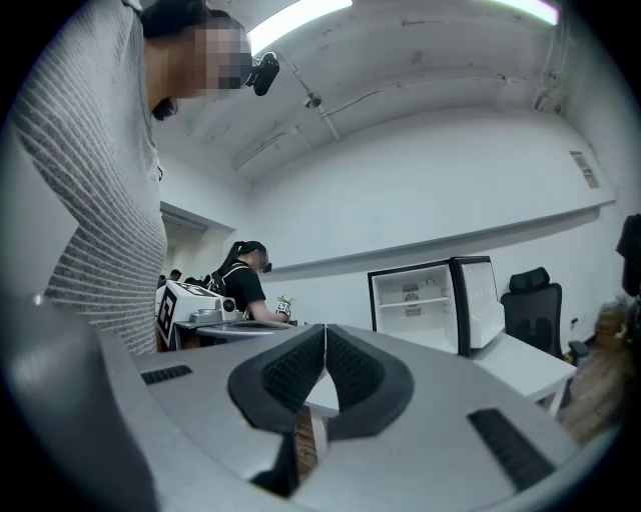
In this image, the depth of point 387,285 is roughly 90 cm.
Looking through the camera, point 308,226 is about 177 cm away.
The z-distance from the camera to point 200,188 is 176 cm.
The extra depth of point 288,250 over point 448,164 is 71 cm.
Point 308,226 and point 412,145 are 153 cm apart.
Point 412,145 sits 135 cm from the camera.
The estimated depth of point 324,306 from the camera is 161 cm.
The distance from point 324,306 to point 288,250 is 79 cm.
